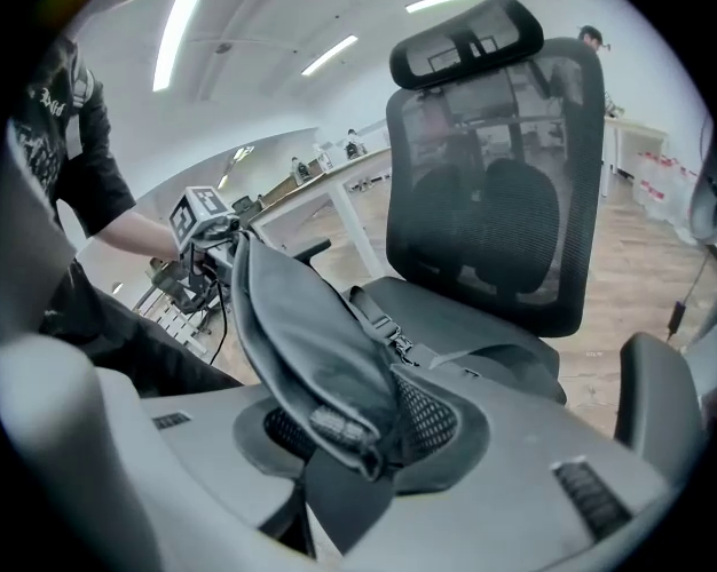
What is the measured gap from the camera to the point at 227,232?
217mm

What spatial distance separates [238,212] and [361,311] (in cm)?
307.2

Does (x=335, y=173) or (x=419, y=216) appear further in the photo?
(x=335, y=173)

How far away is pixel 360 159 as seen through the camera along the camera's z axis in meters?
0.76

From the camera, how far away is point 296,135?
3.76 m

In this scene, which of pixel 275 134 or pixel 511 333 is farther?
pixel 275 134

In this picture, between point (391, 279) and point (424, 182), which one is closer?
point (424, 182)

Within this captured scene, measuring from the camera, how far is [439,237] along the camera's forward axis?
0.35 m

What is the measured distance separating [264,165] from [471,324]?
18.412 ft

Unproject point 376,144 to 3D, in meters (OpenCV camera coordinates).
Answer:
(0.471, -3.720, 3.697)

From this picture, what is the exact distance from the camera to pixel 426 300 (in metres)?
0.40

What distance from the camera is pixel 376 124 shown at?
3.26m

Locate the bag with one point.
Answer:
(314, 346)

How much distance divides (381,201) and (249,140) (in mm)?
3095

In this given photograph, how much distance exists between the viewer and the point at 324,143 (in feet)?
13.39

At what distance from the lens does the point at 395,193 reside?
41.6 centimetres

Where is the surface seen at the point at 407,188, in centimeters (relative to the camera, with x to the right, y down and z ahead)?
(12.3, -24.6, 38.5)

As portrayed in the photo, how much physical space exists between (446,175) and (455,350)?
1.145 ft
